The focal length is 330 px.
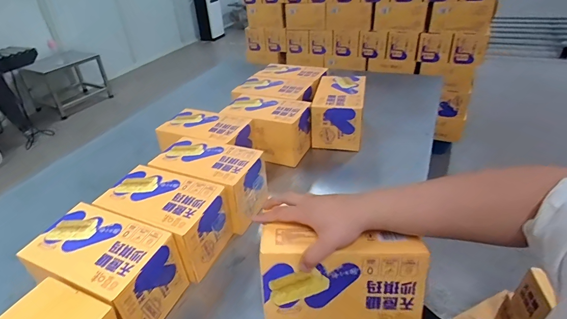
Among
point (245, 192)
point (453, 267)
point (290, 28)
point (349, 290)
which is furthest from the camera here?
point (290, 28)

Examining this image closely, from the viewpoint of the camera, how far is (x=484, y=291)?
1168mm

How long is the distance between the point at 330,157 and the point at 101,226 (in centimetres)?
60.1

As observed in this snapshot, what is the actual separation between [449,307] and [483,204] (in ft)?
3.095

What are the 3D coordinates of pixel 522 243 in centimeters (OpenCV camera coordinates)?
(28.0, 9.9, 42.4)

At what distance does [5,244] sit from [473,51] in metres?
1.720

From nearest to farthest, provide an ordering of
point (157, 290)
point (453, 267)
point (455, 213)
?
point (455, 213) → point (157, 290) → point (453, 267)

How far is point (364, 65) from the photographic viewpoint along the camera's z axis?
1.757 m

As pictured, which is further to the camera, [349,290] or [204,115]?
[204,115]

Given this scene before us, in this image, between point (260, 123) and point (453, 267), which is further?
point (453, 267)

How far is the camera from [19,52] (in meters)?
2.132

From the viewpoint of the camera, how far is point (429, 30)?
1488 mm

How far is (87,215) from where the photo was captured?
57.2 cm

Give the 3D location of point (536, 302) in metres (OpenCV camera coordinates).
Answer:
(0.537, 0.306, 0.777)

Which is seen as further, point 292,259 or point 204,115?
point 204,115

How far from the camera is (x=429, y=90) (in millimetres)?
1178

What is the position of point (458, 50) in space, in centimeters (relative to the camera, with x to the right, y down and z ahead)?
(72.4, -45.7, 145.0)

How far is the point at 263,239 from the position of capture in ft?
1.564

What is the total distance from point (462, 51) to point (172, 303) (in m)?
1.466

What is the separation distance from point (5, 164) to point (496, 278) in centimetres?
264.8

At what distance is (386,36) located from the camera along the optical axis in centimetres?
159.6

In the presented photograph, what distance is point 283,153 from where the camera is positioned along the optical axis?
888 millimetres

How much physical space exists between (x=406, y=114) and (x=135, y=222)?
81.6cm
